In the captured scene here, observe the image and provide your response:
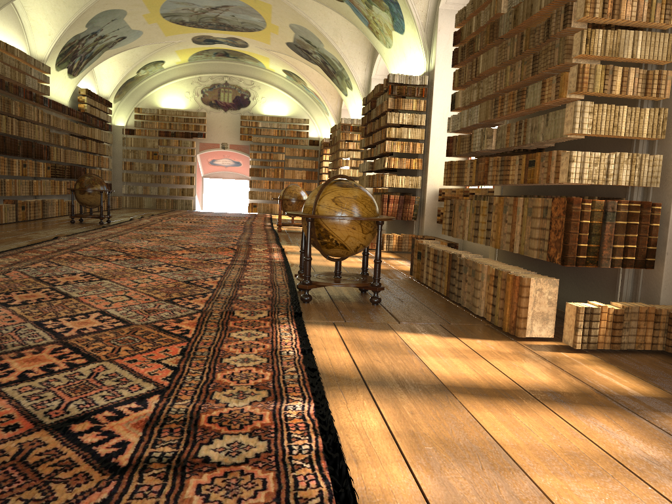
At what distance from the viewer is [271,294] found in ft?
22.0

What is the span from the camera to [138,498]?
223cm

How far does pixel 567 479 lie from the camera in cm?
263

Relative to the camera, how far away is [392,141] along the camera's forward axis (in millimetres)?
12628

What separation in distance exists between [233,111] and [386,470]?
93.7ft

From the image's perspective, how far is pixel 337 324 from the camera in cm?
547

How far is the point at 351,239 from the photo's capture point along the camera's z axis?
21.1 feet

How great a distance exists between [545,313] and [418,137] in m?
8.17

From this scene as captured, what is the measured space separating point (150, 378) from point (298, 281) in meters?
4.40

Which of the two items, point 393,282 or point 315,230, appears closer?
point 315,230

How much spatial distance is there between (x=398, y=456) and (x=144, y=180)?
27870 mm

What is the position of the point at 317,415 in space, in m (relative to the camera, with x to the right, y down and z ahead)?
(-0.10, 0.82, 3.16)

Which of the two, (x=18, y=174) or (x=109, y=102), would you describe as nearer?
(x=18, y=174)

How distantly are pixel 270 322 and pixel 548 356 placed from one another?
2401mm

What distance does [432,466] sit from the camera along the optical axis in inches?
105

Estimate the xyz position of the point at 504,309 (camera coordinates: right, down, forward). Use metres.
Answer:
(1.58, 0.43, 5.47)

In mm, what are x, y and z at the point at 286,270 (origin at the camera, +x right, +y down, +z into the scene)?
(-749, 107, 8796)

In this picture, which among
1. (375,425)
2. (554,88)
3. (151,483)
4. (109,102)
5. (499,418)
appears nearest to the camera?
(151,483)

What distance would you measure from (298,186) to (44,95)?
8.99m

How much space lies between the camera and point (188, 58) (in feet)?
91.9

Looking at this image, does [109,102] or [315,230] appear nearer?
[315,230]

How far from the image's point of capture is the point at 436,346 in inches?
192

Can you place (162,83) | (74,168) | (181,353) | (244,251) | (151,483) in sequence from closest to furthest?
(151,483) → (181,353) → (244,251) → (74,168) → (162,83)
